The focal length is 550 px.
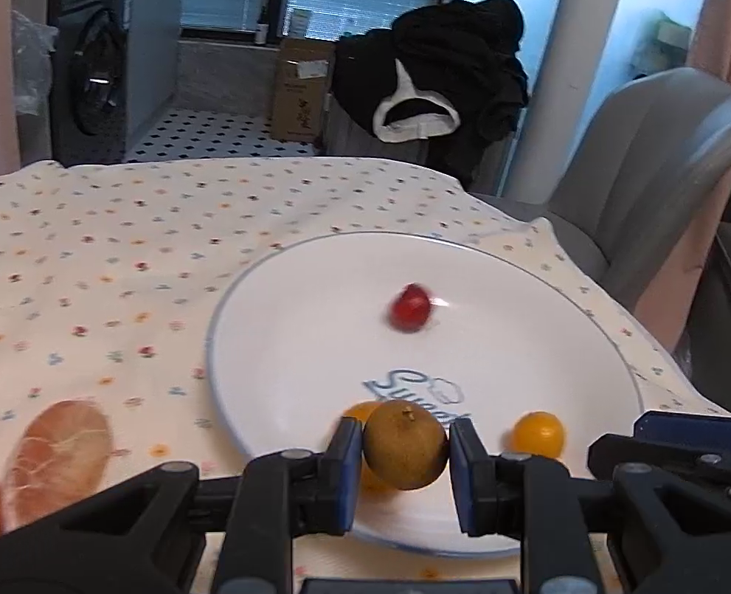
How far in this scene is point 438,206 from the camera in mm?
464

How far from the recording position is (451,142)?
116.6 cm

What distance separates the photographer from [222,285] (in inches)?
12.48

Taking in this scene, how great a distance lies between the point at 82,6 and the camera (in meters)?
1.344

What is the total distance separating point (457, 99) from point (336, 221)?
0.821 meters

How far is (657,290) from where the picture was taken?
112.8 cm

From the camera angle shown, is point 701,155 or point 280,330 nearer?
point 280,330

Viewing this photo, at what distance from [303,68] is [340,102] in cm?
132.0

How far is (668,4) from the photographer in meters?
1.033

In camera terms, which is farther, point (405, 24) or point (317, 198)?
point (405, 24)

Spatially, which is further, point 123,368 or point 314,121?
point 314,121

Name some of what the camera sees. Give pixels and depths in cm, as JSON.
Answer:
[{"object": "brown fruit", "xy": [405, 447], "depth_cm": 13.4}, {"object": "tabletop", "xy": [46, 266], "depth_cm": 30.7}, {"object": "plate", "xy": [296, 340], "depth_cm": 27.9}]

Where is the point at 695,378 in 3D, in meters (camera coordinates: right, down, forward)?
(0.809, 0.201, 1.167)

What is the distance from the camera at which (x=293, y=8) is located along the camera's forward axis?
8.131 ft

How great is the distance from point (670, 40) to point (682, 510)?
135.6 centimetres

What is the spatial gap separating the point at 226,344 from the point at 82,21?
5.376 ft

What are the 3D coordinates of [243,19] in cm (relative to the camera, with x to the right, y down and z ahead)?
(-64.2, -140.0, 249.2)

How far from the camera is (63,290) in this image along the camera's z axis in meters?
0.289
